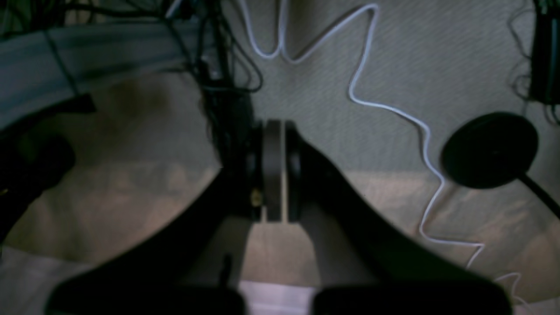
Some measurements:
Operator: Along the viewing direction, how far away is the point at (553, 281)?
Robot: around 416mm
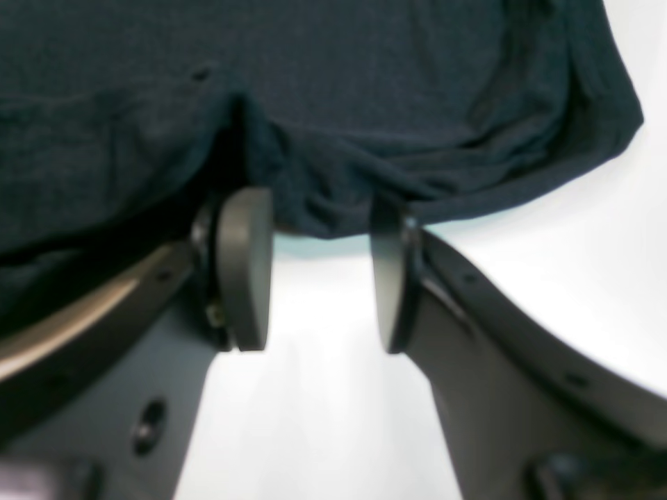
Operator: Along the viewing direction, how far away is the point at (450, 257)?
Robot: around 87mm
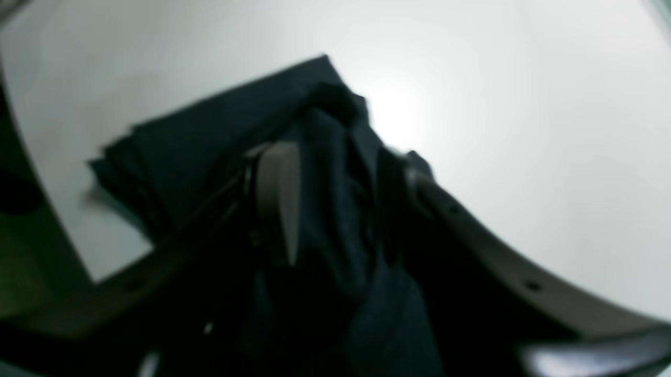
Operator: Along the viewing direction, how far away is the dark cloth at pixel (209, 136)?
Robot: around 177mm
